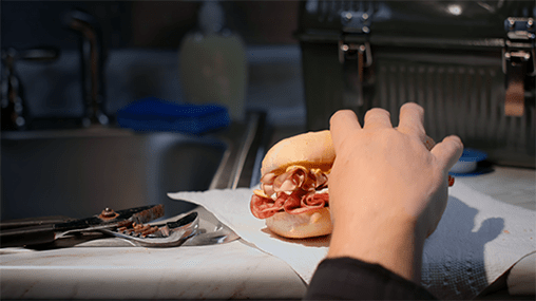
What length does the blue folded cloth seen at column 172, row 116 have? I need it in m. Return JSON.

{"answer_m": 0.156}

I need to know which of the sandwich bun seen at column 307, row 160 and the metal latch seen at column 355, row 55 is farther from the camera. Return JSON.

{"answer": "metal latch"}

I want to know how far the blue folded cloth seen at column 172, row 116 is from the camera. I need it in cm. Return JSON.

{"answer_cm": 88.6}

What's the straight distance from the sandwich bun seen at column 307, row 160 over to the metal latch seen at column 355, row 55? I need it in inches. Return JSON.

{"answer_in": 12.2}

